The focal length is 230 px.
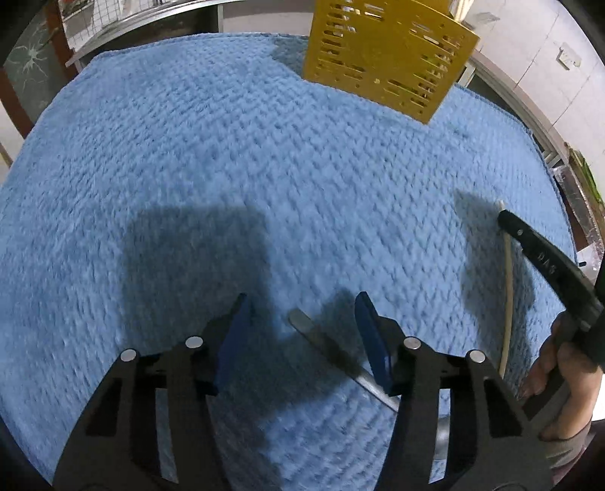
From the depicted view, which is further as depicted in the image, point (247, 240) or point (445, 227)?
point (445, 227)

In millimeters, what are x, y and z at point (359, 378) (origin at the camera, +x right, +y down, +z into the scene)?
(32, 77, 112)

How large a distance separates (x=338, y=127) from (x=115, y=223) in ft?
0.632

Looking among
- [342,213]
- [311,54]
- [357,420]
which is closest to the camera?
[357,420]

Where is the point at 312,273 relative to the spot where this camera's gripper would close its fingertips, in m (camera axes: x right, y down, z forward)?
(0.006, -0.016, 0.003)

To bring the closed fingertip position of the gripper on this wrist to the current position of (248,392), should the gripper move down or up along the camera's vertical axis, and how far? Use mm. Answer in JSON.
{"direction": "down", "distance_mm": 46}

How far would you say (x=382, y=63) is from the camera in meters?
0.169

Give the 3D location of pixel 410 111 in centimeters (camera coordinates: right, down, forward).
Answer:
(11.9, -14.2, 20.7)

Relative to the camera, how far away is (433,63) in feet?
0.480

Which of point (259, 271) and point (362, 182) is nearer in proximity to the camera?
point (259, 271)

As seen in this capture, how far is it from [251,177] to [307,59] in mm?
154

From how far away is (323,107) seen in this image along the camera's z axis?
0.192 metres

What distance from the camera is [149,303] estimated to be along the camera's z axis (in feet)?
0.370

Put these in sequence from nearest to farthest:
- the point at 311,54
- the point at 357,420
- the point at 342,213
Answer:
the point at 357,420 → the point at 342,213 → the point at 311,54

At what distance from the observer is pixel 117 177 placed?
13.9cm

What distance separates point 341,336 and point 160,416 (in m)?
0.120

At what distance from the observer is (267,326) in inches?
4.69

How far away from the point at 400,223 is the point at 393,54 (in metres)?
0.164

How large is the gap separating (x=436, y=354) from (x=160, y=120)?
0.252 meters

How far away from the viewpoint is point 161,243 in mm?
127

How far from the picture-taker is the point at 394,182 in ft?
0.555

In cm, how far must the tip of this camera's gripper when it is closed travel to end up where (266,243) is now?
3.9

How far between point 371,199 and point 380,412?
14.2 centimetres

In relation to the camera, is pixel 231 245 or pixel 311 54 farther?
pixel 311 54

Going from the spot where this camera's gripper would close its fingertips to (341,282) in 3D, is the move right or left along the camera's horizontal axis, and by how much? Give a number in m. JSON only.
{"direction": "right", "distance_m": 0.023}

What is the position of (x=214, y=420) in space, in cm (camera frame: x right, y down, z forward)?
(-4.8, 9.9, 9.4)

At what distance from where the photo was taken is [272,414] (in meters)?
0.100
